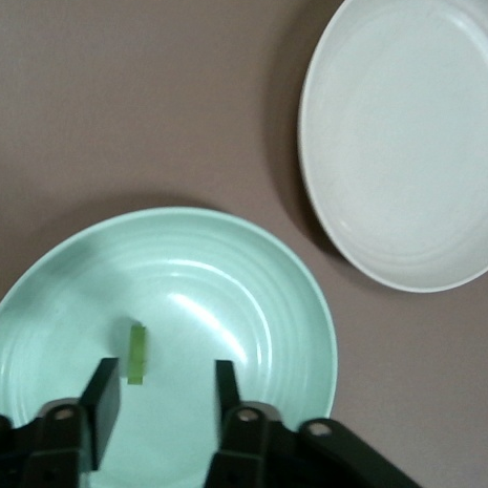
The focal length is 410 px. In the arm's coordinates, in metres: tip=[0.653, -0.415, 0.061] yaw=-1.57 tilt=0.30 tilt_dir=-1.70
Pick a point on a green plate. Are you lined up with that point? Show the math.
Green plate: at (215, 288)
Spot straight below the gripper: (141, 344)
Gap right in the image ≈ 0.044 m
Gap up in the image ≈ 0.025 m
Image right, in the arm's axes = (cos(yaw), sin(yaw)) = (cos(-1.57), sin(-1.57)) = (0.001, -1.000)
Image up, in the arm's axes = (-sin(yaw), cos(yaw)) = (1.000, 0.001)
Move = gap right × image right + gap up × image up = 0.044 × (0.001, -1.000) + 0.025 × (1.000, 0.001) = (0.025, -0.044) m
Target = tip + move = (0.653, -0.415) + (0.025, -0.044) = (0.678, -0.459) m
Length of the move = √(0.025² + (-0.044)²) = 0.051 m
Lined up (within 0.02 m)? 0.051 ≥ 0.02, so no
